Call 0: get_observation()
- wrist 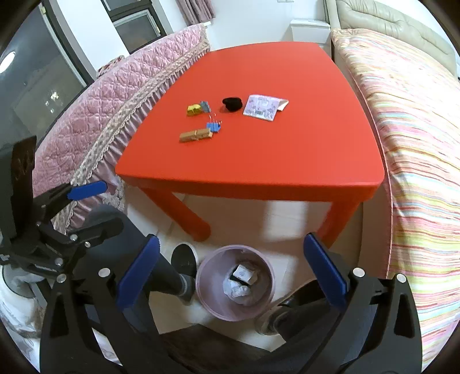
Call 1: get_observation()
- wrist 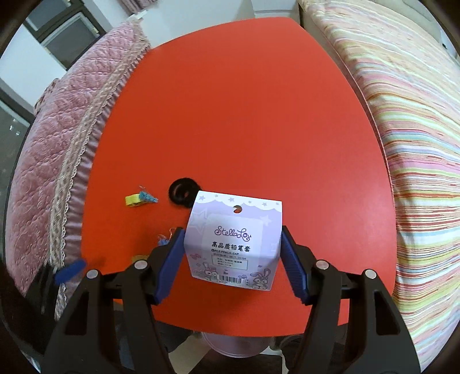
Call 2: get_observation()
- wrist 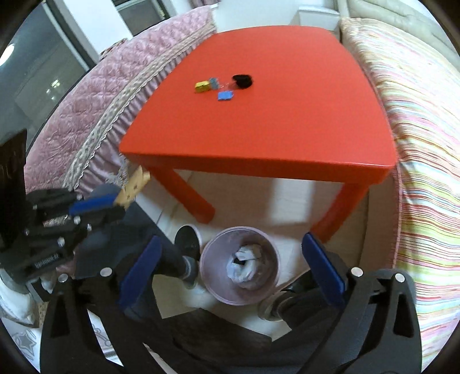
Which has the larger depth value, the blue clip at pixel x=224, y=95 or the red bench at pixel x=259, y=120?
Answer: the blue clip
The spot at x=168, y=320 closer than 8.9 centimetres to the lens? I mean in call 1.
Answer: no
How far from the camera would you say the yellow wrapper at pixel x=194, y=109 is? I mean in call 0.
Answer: approx. 34.4 centimetres
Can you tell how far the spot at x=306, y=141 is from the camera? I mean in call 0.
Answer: approx. 24.1 centimetres
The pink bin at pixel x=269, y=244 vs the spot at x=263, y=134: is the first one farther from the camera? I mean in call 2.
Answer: yes
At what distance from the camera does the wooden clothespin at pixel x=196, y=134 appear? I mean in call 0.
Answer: approx. 29.9 centimetres
